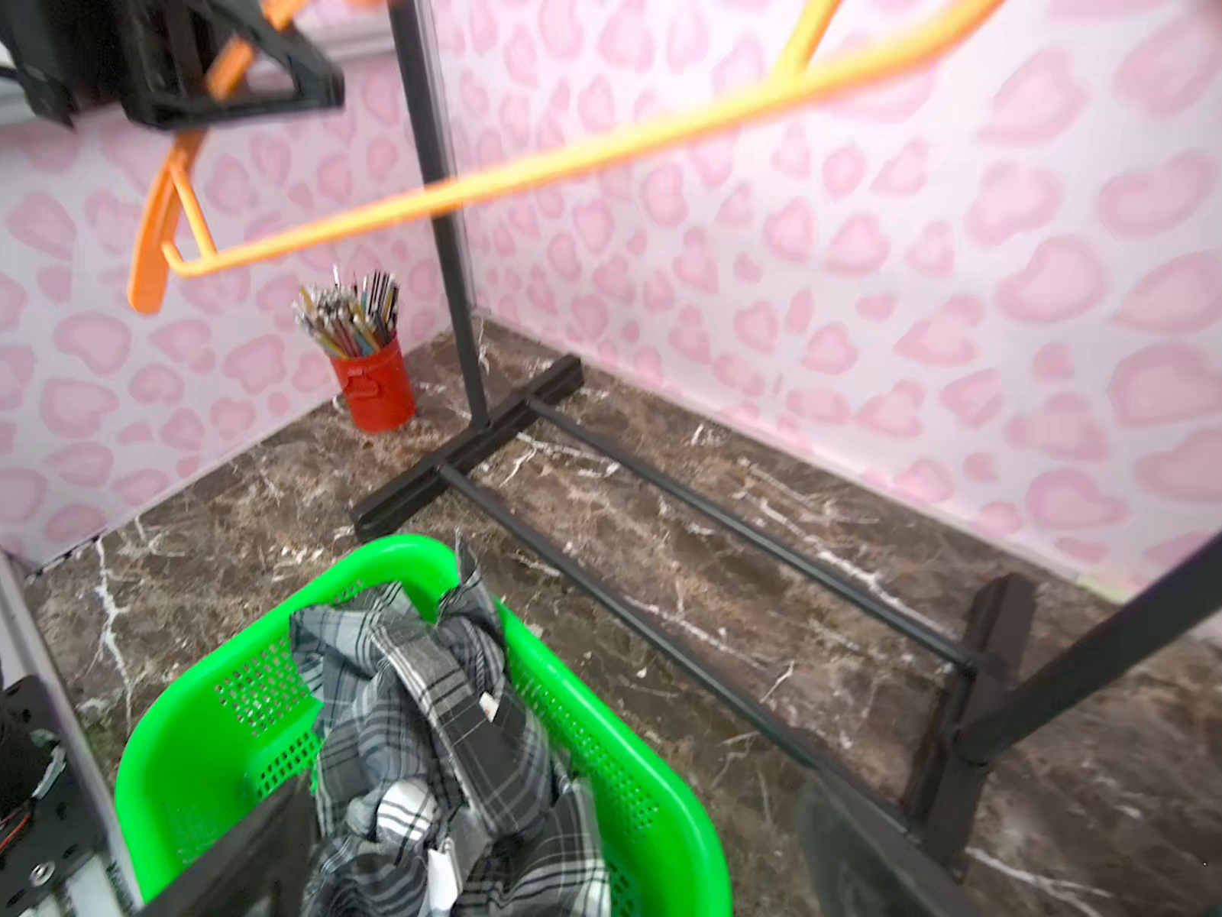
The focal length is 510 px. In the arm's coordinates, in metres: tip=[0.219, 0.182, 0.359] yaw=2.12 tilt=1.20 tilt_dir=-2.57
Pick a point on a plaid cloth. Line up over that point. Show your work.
Plaid cloth: at (431, 775)
Where the gripper would land: (586, 903)
Error right in the picture ≈ -0.086 m
Error up in the picture ≈ 0.046 m
Picture right, in the arm's axes = (cos(yaw), sin(yaw)) = (cos(2.12), sin(2.12)) = (-0.522, 0.853)
Picture up, in the arm's axes = (-sin(yaw), cos(yaw)) = (-0.853, -0.522)
Move = error right × picture right + error up × picture up = -0.086 × (-0.522, 0.853) + 0.046 × (-0.853, -0.522) = (0.006, -0.097) m
Target = tip + move = (0.219, 0.182) + (0.006, -0.097) = (0.225, 0.085) m
Length of the move = √(0.006² + (-0.097)²) = 0.097 m
Lined up to begin with (within 0.02 m)? 0.097 ≥ 0.02, so no
